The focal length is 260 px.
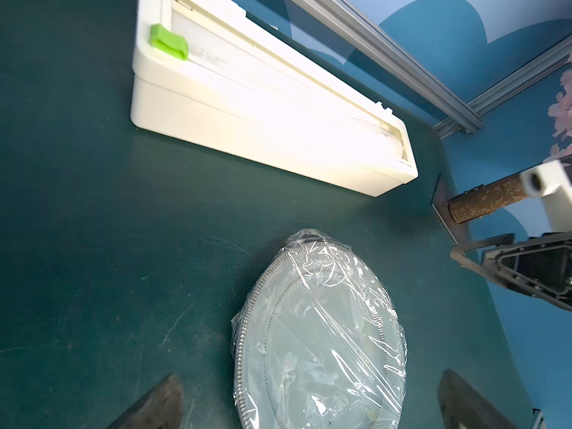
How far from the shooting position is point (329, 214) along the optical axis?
0.328 metres

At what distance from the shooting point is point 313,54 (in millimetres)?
430

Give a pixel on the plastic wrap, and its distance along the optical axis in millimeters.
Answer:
(322, 323), 263 millimeters

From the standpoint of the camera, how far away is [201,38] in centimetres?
20.9

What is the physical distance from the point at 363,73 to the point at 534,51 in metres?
0.401

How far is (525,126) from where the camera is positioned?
0.560 m

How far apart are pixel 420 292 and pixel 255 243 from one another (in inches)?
11.64

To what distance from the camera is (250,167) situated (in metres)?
0.282

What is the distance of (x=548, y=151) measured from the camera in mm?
520

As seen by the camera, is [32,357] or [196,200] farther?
[196,200]

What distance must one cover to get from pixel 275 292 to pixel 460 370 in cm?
38.1

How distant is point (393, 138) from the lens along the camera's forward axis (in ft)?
1.087

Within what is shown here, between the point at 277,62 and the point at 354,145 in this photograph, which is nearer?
the point at 277,62

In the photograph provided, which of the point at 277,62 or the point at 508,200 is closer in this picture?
the point at 277,62

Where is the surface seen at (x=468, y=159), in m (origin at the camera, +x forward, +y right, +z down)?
(0.645, 0.494, -0.139)

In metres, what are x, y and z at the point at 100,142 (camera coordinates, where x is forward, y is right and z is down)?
(0.215, -0.141, -0.052)

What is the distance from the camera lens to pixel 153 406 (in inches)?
3.05

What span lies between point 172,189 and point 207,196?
29 mm
